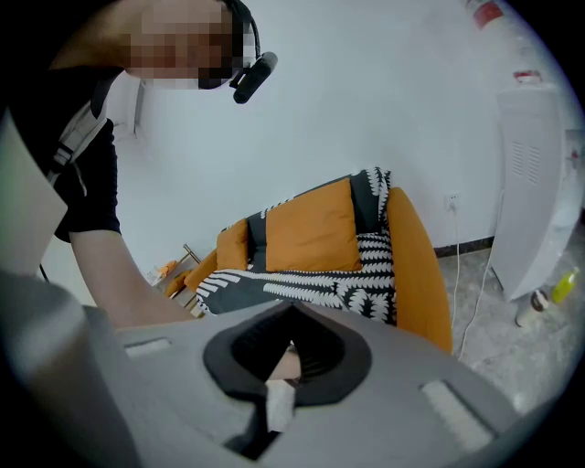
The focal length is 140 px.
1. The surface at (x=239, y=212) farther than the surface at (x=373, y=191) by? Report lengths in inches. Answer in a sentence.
In this image, the surface at (x=239, y=212) is behind the surface at (x=373, y=191) by roughly 19.7 inches.
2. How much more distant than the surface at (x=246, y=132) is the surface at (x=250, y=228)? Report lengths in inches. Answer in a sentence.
Behind the surface at (x=246, y=132), at a greater camera distance, sits the surface at (x=250, y=228), by 13.1 inches.
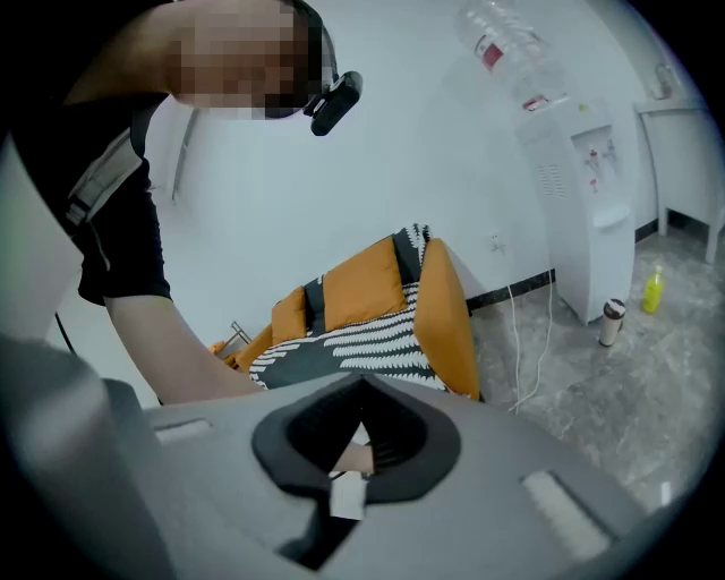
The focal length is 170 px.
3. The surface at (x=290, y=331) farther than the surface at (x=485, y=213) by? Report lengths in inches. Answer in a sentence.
In this image, the surface at (x=290, y=331) is behind the surface at (x=485, y=213) by roughly 18.0 inches.
